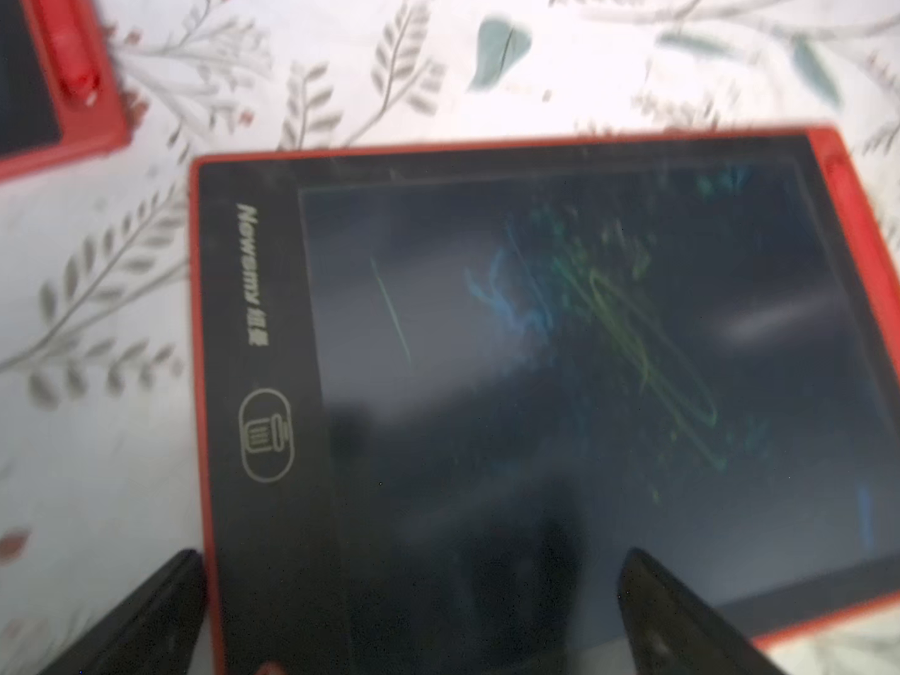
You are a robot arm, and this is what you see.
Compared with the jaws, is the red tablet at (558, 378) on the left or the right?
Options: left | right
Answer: right
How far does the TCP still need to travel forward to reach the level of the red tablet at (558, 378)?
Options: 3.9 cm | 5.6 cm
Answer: 3.9 cm
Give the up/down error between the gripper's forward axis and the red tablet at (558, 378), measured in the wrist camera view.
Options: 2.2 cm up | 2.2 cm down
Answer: 2.2 cm up
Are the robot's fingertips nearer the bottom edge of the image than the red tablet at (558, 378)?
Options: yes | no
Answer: yes
